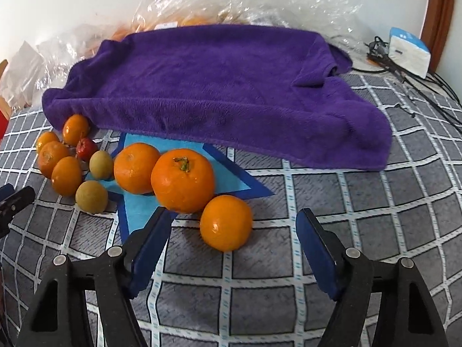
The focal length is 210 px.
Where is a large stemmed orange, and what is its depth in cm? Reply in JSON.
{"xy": [183, 185], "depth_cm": 11.9}
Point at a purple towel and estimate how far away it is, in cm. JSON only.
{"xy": [222, 89], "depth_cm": 21.2}
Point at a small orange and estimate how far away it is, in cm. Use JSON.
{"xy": [226, 222], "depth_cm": 10.8}
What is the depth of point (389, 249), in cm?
10.3
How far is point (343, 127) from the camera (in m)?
0.131
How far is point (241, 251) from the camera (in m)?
0.118
